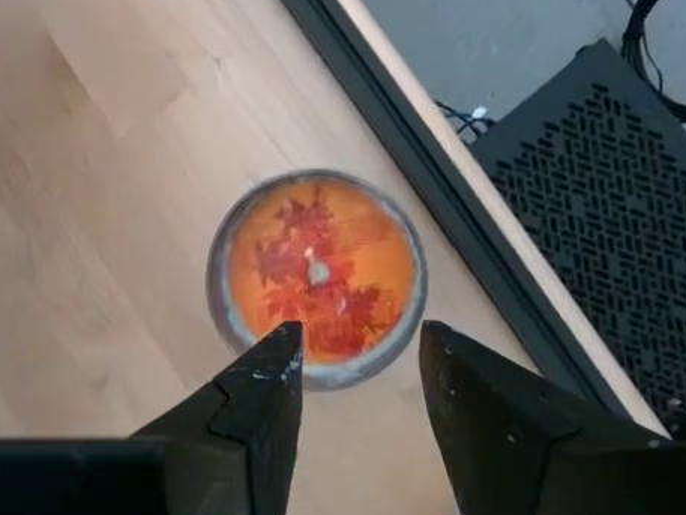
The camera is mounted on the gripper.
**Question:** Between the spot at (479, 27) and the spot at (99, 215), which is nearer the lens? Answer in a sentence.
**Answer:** The spot at (99, 215) is closest.

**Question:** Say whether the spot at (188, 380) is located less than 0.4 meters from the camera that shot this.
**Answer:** Yes.

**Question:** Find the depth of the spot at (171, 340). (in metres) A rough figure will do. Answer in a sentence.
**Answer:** Its depth is about 0.26 meters.

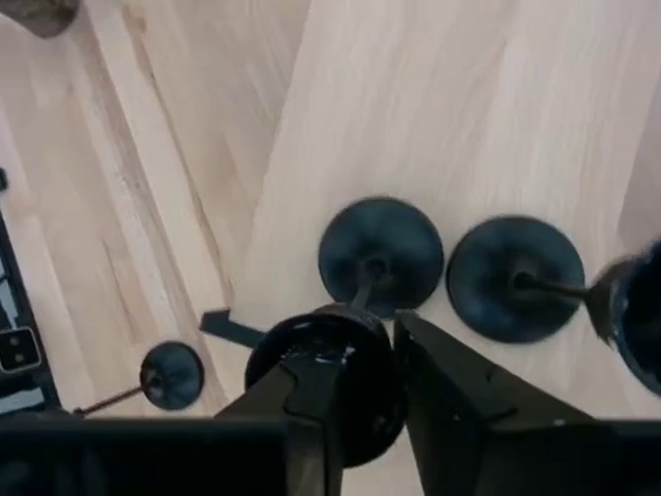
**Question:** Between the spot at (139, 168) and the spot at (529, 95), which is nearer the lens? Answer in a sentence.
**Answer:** The spot at (529, 95) is closest.

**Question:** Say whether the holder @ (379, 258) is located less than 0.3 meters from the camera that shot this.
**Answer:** Yes.

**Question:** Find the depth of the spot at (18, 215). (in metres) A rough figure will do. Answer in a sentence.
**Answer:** Its depth is about 0.49 meters.

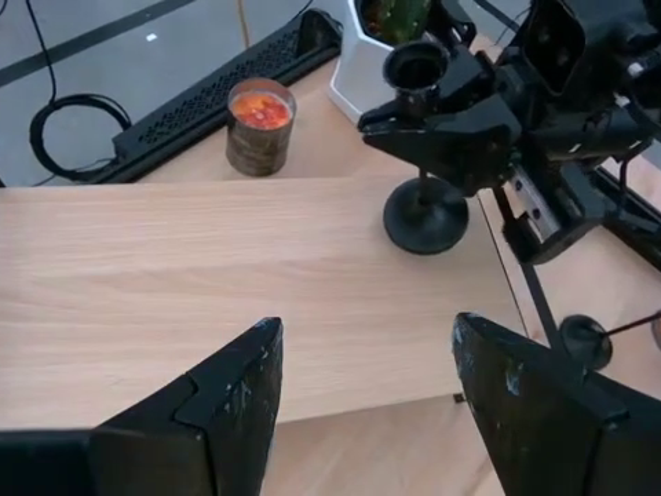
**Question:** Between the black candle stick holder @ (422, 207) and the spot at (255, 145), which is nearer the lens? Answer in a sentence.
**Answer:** The black candle stick holder @ (422, 207) is closest.

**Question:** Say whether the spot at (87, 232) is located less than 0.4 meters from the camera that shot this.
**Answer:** Yes.

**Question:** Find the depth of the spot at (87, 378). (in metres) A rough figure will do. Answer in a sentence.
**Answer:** Its depth is about 0.29 meters.

